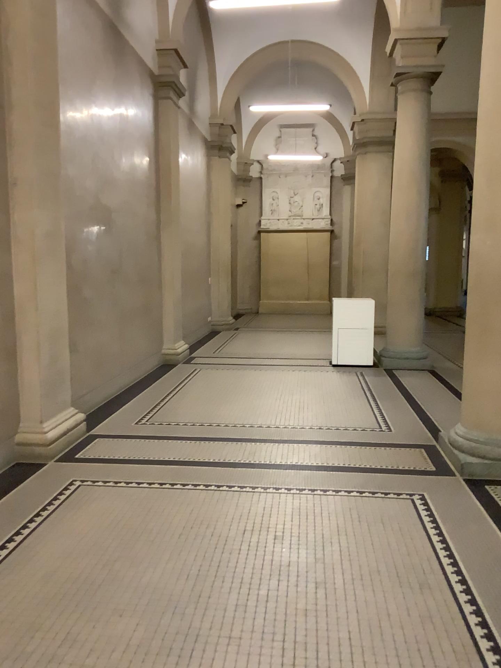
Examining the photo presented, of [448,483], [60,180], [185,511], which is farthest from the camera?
[60,180]

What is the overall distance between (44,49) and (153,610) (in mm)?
4045

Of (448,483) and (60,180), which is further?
(60,180)

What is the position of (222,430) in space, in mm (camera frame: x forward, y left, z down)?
(4902, 264, 873)

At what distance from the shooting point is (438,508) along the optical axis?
3389 mm

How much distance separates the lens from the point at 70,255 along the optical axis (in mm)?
4777

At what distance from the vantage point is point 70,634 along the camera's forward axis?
2270 mm

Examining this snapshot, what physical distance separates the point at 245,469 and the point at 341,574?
4.77 feet

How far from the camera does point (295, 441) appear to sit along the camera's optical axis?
466 centimetres

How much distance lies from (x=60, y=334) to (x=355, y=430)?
2.66m

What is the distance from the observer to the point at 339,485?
3770mm

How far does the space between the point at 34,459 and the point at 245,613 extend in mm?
2498

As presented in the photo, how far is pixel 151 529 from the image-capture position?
314cm

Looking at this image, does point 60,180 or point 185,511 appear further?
point 60,180

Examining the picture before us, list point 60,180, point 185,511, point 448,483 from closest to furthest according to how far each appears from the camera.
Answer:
point 185,511
point 448,483
point 60,180

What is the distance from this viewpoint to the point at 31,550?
292cm

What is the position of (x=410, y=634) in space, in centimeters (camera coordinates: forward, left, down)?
(227, -65, 124)

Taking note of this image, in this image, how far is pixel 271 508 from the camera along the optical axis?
3.42 meters

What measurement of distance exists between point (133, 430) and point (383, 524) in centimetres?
251

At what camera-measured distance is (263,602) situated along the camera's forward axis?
2469 millimetres

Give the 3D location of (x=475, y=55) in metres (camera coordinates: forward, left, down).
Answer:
(4.06, -1.64, -2.04)

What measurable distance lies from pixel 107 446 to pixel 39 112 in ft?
8.81
